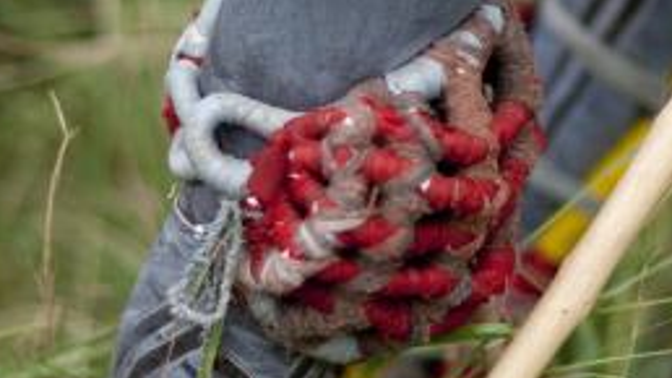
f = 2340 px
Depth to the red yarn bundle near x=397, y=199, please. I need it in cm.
About 105.8 centimetres.
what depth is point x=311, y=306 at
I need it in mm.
The depth is 1092 millimetres.
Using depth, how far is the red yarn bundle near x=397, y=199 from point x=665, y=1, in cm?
About 36.9 centimetres apart.
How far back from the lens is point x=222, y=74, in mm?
About 1123 millimetres from the camera.
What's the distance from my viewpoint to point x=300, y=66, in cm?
About 109.6 centimetres.
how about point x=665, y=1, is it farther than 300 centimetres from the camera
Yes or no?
No.
